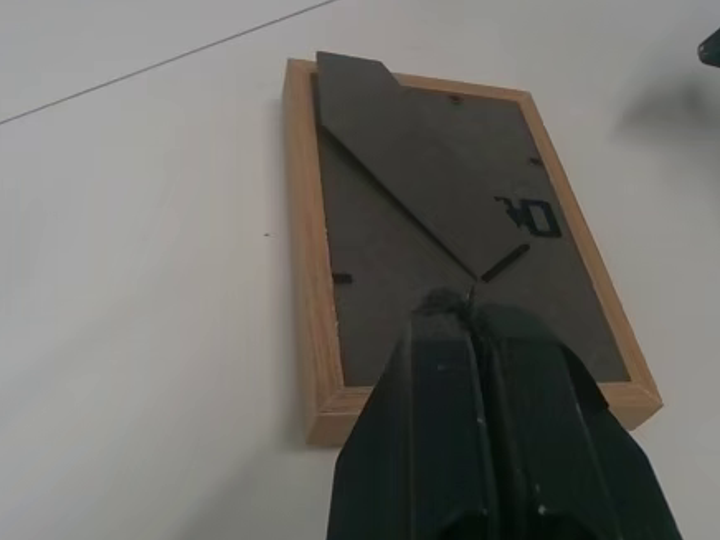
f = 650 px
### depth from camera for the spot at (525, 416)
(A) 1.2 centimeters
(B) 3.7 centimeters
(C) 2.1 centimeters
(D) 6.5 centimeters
D

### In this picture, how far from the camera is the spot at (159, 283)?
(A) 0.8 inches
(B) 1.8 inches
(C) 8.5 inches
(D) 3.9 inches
C

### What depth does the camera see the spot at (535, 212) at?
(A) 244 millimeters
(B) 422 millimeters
A

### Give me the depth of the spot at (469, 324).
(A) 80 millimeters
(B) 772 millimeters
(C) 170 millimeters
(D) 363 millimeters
A

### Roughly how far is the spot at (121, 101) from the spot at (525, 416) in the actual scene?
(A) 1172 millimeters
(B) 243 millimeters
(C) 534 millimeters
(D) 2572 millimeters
B

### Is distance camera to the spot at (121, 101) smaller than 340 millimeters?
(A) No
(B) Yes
B

